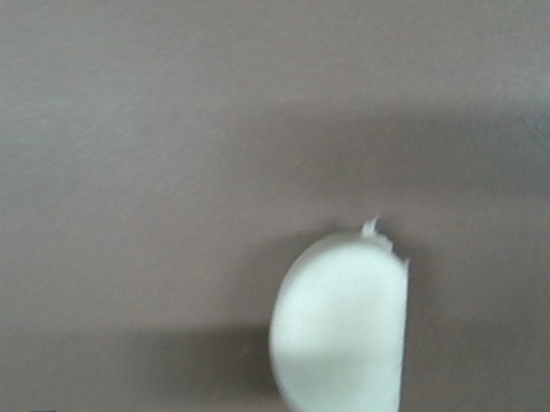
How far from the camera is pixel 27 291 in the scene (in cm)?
22.5

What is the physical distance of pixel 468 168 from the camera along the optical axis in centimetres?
21.6

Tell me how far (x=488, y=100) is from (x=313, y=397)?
11.9 cm

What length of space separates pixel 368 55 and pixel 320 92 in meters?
0.021

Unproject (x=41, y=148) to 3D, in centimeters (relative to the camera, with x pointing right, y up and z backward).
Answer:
(-8.5, 2.1, -21.8)

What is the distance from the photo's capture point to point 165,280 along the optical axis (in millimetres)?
223

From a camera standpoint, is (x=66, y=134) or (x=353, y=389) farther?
(x=66, y=134)

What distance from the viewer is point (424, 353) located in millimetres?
225

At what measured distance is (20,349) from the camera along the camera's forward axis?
0.228 m

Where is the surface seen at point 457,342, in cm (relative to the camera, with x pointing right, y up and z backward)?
(6.8, -5.1, -22.4)

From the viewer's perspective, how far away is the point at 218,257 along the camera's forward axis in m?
0.222

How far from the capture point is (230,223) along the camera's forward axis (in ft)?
0.723

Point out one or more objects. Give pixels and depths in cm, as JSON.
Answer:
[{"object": "bun", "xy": [342, 333], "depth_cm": 19.6}]

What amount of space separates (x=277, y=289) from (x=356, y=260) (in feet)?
0.132

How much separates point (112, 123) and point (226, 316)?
0.082 metres

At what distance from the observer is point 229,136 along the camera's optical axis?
0.216 m

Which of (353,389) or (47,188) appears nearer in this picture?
(353,389)
